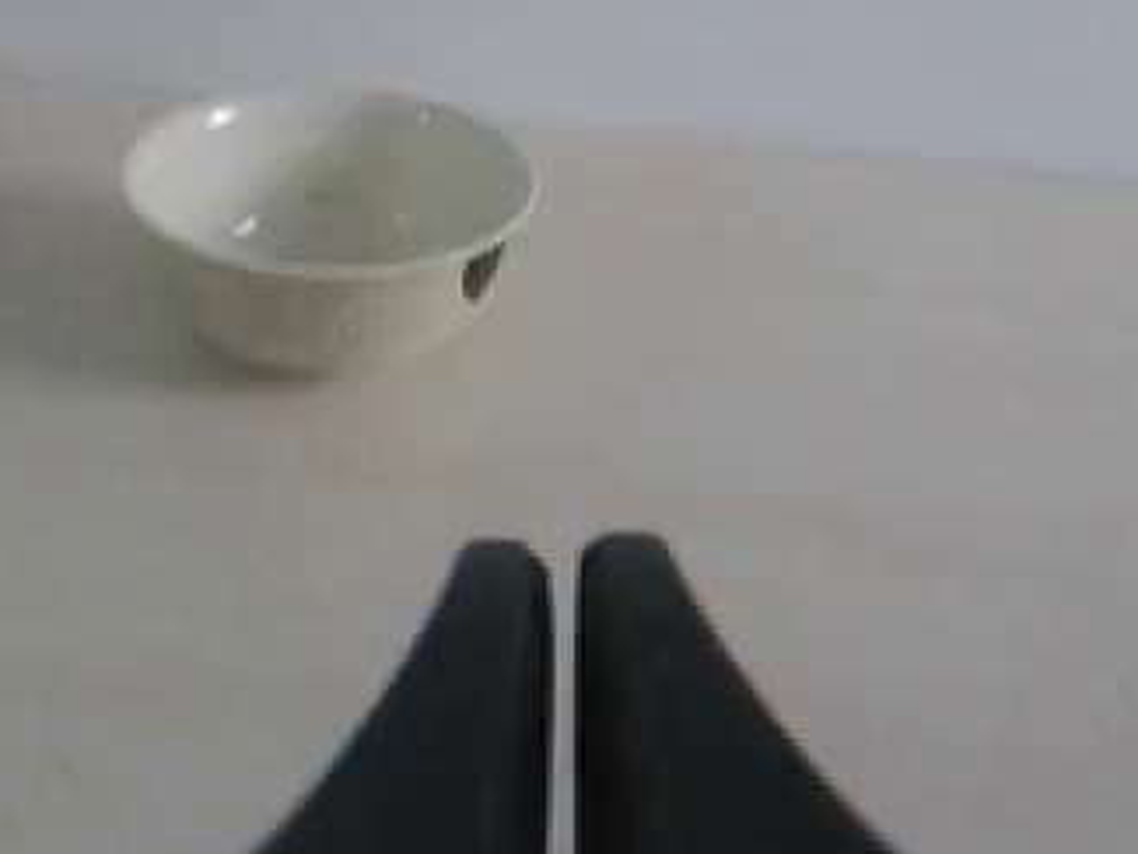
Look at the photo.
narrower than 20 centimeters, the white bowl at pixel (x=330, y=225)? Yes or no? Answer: Yes.
